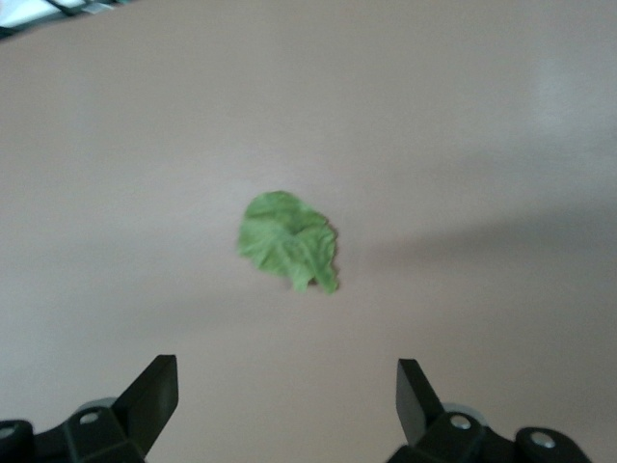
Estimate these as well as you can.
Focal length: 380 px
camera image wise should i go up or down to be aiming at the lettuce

up

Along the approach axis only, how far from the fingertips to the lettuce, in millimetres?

~234 millimeters

